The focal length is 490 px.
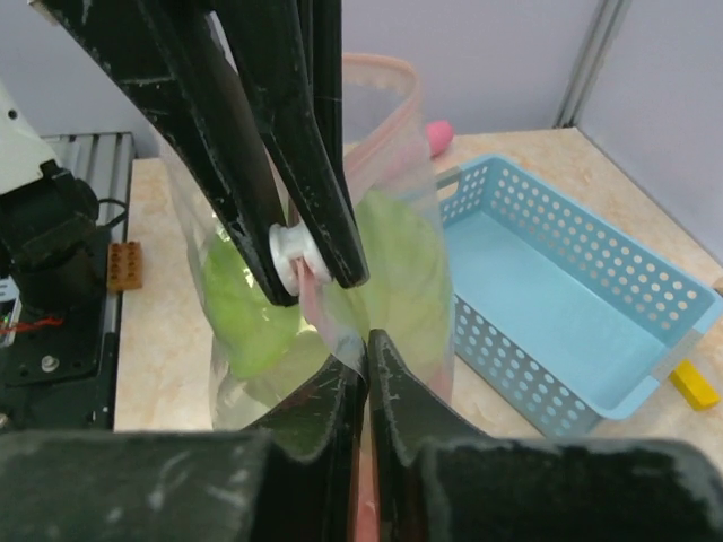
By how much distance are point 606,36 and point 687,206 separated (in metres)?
0.306

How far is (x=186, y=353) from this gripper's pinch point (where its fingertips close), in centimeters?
35.5

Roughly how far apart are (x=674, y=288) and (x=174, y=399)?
486 millimetres

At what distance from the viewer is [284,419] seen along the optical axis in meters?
0.083

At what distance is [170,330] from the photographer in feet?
1.565

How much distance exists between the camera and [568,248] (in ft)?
1.813

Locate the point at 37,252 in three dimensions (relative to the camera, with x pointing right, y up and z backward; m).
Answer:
(-0.257, 0.015, -0.394)

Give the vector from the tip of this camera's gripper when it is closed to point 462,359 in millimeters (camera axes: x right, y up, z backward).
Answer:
(97, -65, -325)

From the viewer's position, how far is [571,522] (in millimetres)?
30

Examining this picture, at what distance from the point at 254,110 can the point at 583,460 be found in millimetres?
78

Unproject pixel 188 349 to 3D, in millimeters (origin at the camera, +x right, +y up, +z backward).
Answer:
(-162, -74, -463)

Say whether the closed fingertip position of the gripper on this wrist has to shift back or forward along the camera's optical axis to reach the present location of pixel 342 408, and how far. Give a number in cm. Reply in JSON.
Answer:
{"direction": "back", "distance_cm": 5.9}

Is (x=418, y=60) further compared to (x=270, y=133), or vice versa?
(x=418, y=60)

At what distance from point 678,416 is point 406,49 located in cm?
58.8

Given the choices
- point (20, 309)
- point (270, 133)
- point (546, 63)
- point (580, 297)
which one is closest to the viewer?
point (270, 133)

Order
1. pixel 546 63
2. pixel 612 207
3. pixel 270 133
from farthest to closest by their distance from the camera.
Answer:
pixel 546 63 → pixel 612 207 → pixel 270 133

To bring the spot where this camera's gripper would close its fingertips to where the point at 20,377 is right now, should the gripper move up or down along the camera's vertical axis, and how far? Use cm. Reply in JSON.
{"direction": "down", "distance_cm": 6.9}

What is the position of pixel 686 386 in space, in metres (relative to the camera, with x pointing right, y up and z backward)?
(0.315, -0.113, -0.457)

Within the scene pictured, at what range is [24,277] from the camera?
431 mm

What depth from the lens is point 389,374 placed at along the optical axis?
10.7 centimetres

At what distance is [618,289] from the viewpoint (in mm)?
521

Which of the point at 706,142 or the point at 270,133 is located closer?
the point at 270,133

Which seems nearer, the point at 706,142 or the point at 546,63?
the point at 706,142

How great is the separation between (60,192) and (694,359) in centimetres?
61.7

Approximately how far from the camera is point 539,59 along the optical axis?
0.787 m

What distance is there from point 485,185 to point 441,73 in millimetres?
260

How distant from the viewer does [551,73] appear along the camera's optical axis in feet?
2.671
